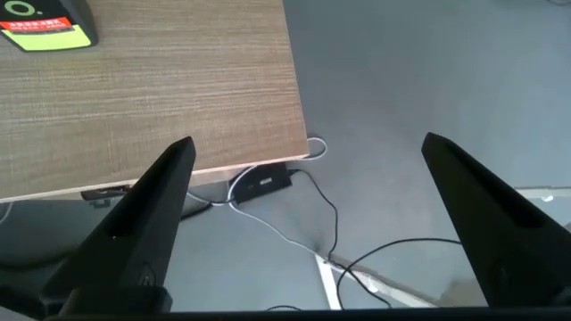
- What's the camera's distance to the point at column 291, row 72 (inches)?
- Its depth is about 13 in.
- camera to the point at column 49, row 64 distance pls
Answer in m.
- Close to 0.27 m.
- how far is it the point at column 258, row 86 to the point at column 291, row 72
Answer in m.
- It comes to 0.04 m.
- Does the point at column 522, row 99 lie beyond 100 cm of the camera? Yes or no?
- Yes.
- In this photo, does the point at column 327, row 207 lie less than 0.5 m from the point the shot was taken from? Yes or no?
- No.
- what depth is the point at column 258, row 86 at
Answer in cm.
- Around 32 cm.
